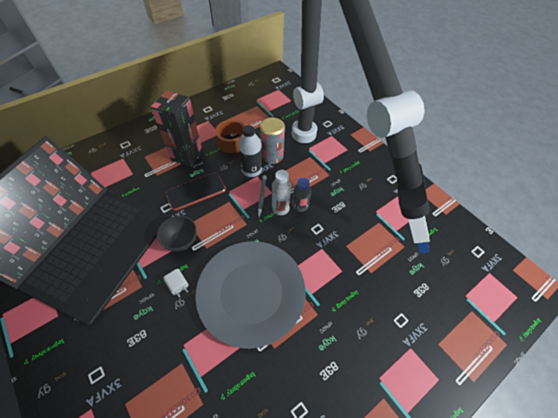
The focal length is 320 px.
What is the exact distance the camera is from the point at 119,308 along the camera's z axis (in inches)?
27.58

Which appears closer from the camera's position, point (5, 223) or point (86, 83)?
point (5, 223)

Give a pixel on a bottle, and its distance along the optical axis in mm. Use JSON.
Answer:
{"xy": [281, 193], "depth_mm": 765}

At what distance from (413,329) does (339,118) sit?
67.5cm

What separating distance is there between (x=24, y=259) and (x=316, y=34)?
84.1 cm

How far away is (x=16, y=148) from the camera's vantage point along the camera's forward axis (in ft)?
2.898

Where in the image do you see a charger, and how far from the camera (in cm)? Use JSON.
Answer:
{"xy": [176, 282], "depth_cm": 71.0}

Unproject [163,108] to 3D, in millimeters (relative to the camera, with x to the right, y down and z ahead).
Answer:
(-280, -244, 776)

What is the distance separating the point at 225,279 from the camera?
73.8 cm

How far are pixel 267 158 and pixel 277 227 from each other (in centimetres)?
22.1

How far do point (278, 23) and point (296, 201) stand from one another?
699mm

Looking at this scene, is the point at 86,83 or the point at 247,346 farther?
the point at 86,83

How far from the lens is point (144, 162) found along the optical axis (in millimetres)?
935

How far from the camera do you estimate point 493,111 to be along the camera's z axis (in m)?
2.361

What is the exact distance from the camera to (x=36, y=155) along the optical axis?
28.94 inches

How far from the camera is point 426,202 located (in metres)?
0.541

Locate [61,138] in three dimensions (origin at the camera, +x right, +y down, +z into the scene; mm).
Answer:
(-637, -208, 939)

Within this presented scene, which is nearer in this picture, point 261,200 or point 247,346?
point 247,346

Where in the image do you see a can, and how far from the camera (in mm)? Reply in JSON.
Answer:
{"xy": [272, 140], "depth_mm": 861}

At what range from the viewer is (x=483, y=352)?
0.668 m
